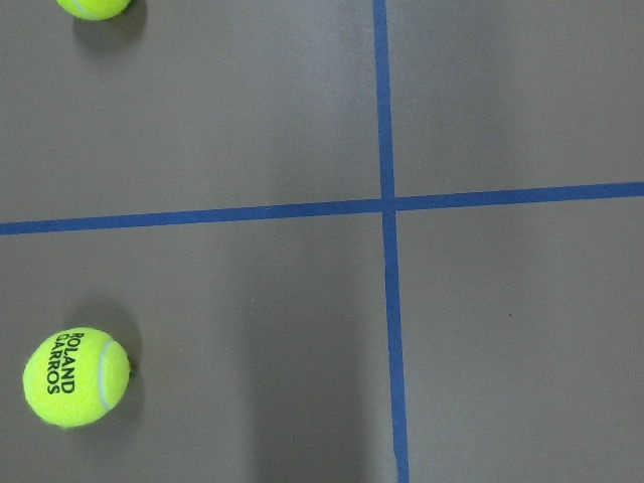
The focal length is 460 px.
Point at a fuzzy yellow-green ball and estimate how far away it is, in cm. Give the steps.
Position in the image: (76, 374)
Endpoints: (45, 340), (106, 412)
Size in the image = √((106 − 45)² + (412 − 340)²) = 94 px
Real size ≈ 6.7 cm
Distance from the camera = focal length × real size ÷ size in the image = 460 × 6.7 ÷ 94 = 32.8 cm
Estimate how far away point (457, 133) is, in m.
0.34
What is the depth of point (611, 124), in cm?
32.9
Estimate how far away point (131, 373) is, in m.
0.37
